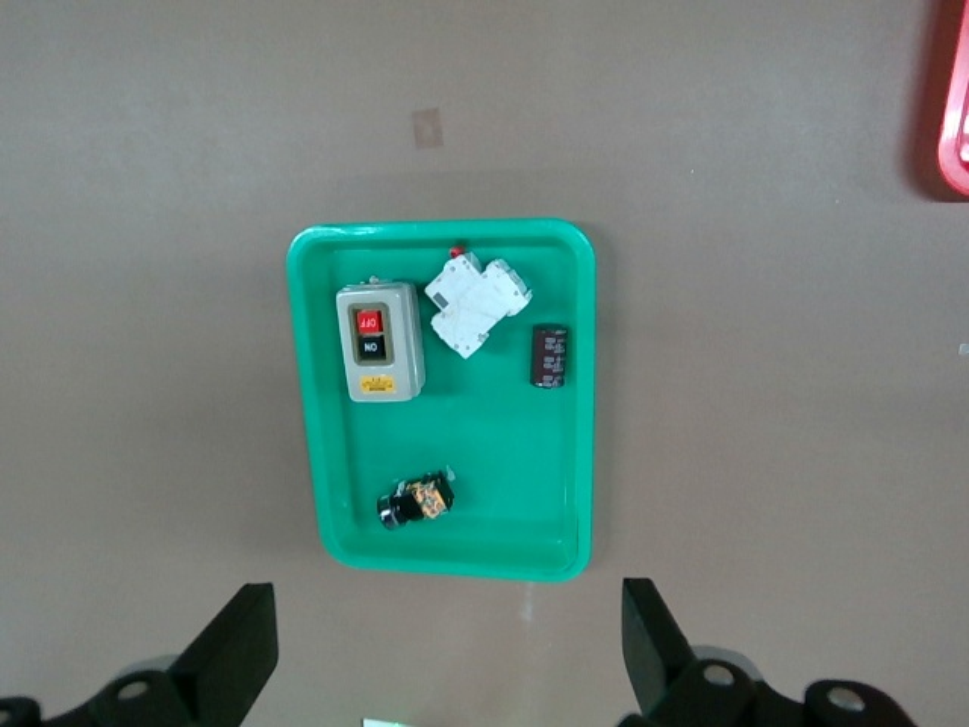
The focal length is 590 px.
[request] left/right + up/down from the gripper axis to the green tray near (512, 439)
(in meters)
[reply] It's 0.031 meters to the right and 0.036 meters down in the gripper's frame.
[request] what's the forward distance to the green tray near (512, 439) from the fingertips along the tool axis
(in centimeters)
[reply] 38.0 centimeters ahead.
